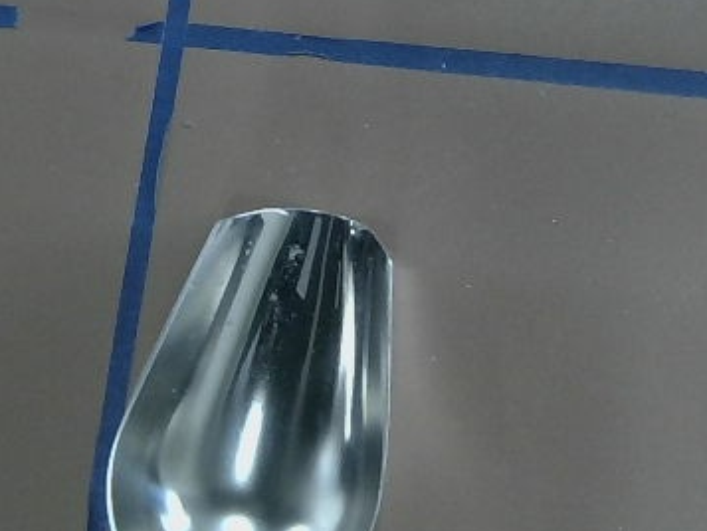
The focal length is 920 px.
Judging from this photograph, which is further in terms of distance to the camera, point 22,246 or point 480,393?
point 22,246

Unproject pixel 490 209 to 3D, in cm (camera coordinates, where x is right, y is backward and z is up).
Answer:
(5.3, -35.2, 2.2)

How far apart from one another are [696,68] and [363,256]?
144 mm

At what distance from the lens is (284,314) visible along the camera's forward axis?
1.134 ft

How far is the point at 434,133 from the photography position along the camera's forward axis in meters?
0.356

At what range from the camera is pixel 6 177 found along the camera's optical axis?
0.392 metres

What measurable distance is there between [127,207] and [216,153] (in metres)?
0.044

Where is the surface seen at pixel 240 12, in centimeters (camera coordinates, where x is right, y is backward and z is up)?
(-4.7, -37.1, 10.4)

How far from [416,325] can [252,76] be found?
0.121 meters

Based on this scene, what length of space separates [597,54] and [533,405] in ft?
0.446

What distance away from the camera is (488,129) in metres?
0.352

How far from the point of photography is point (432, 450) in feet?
1.169

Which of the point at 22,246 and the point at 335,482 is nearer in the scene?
the point at 335,482

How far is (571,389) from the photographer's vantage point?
0.346 m

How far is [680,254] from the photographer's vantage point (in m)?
0.338

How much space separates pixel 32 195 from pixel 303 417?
15.2cm

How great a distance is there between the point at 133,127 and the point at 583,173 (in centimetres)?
18.4

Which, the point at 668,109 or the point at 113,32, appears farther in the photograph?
the point at 113,32

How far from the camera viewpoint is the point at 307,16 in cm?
36.6

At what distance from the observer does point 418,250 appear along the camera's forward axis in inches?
14.07

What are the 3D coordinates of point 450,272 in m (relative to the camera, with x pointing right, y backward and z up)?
(0.038, -0.355, -0.003)
